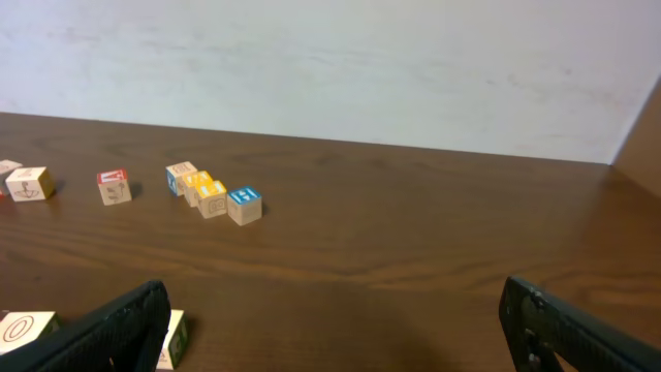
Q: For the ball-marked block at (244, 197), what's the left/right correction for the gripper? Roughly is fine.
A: left by 96 millimetres
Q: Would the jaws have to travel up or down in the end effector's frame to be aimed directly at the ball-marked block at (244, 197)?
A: down
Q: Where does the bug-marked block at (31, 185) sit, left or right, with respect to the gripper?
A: left
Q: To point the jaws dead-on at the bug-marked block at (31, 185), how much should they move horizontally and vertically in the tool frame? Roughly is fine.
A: left by 339 millimetres, down by 87 millimetres
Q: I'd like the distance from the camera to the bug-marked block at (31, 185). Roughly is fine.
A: 378 millimetres
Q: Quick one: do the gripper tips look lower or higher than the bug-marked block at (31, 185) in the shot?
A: lower
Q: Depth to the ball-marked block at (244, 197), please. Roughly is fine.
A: 379 millimetres
